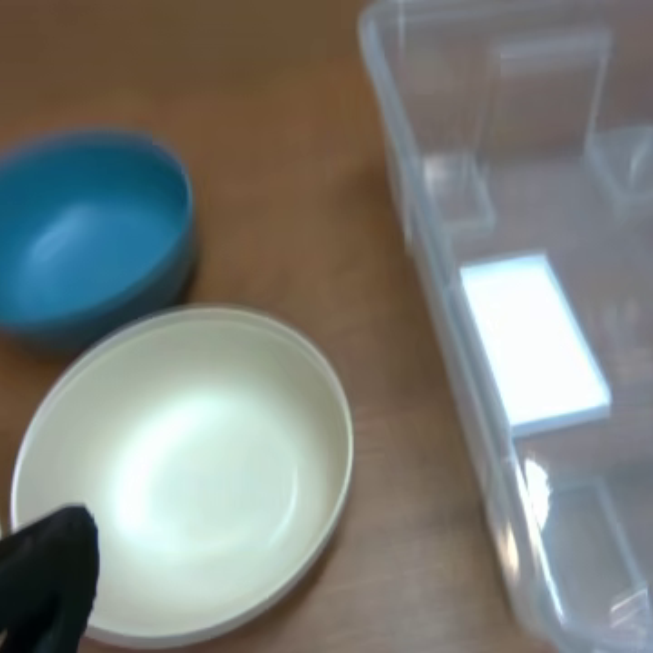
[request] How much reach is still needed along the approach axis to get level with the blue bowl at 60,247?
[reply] roughly 35.5 centimeters
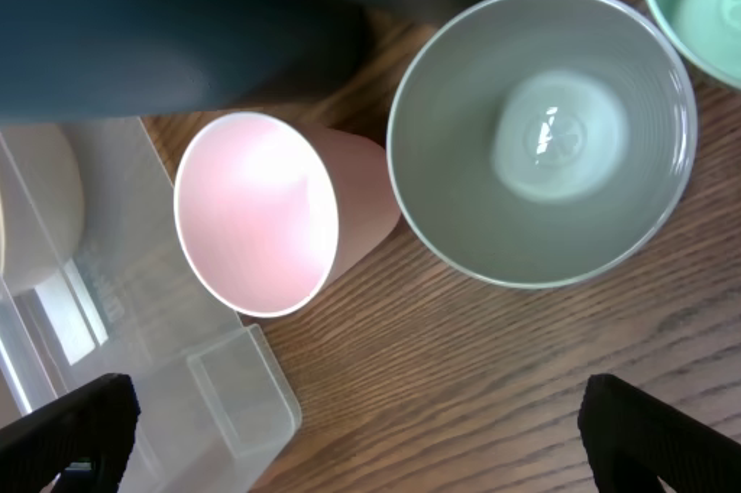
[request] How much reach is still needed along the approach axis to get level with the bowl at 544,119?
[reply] roughly 12.1 centimeters
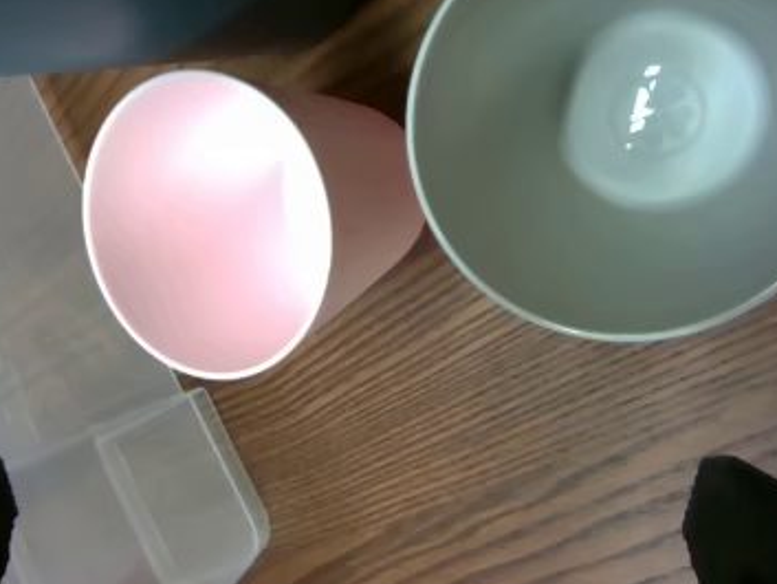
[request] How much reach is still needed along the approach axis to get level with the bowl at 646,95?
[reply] roughly 12.0 centimeters
